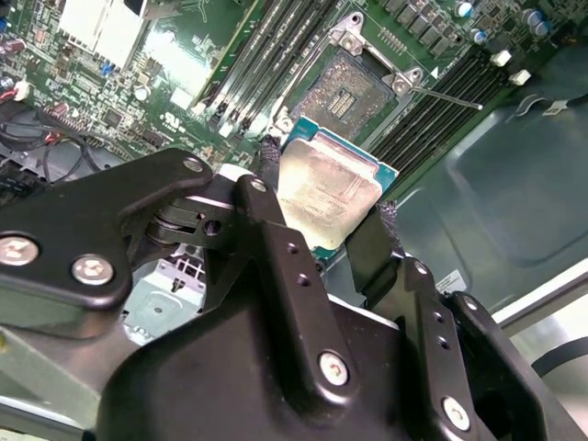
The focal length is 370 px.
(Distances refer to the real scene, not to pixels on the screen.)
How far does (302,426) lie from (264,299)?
0.087ft

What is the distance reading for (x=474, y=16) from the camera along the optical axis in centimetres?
22.8

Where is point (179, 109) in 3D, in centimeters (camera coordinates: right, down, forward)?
(-8.4, -8.1, 27.1)

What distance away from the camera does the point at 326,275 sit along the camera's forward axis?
1.126 ft

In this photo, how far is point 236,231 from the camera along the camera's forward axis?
10.8 centimetres

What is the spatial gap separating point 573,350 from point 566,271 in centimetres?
19.6

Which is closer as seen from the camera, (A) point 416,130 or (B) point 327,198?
(B) point 327,198

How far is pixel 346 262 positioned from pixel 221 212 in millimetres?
237

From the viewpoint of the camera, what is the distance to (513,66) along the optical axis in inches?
9.10

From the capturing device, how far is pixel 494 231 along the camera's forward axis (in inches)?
8.25

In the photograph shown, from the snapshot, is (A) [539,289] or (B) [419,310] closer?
(B) [419,310]

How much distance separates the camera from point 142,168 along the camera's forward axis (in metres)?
0.092

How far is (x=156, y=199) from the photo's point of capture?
87 millimetres

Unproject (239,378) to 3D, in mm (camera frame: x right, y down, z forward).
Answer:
(-9, 27, 60)

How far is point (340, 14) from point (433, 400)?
0.231 metres

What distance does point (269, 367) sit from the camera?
65mm

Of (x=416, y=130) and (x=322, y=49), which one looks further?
(x=416, y=130)

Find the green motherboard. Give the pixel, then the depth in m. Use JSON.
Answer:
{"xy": [184, 50], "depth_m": 0.246}

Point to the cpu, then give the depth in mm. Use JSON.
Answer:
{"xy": [336, 175], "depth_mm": 139}
